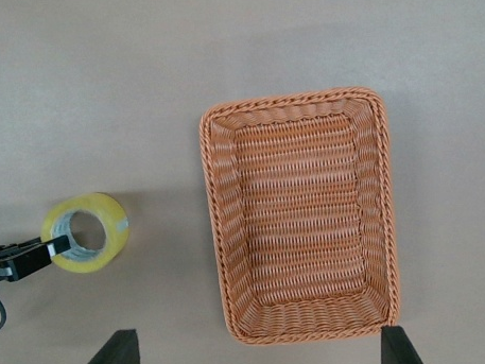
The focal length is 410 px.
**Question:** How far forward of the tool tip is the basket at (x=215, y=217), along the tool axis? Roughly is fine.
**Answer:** That'd be 0.39 meters.

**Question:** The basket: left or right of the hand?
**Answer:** It's left for the basket.

